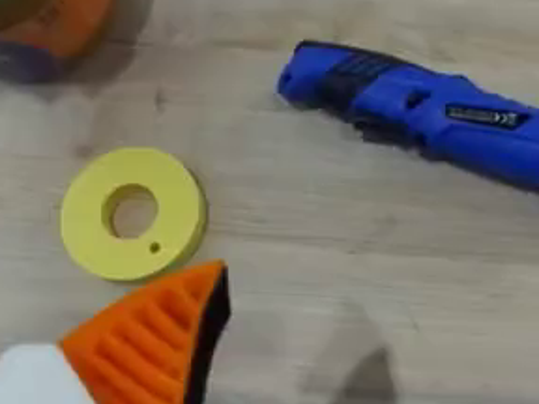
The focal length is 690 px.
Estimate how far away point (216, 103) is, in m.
0.468
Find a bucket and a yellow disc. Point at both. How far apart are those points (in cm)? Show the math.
Bucket: pixel (23, 32), depth ≈ 41.5 cm
Yellow disc: pixel (120, 259), depth ≈ 42.6 cm
Offset across the image ≈ 14.8 cm
Depth offset = 42.6 - 41.5 = 1.1 cm
Straight-line distance = √(offset across the image² + depth offset²) = √(14.8² + 1.1²) = 14.8 cm
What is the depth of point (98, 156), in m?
0.462
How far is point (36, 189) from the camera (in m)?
0.457
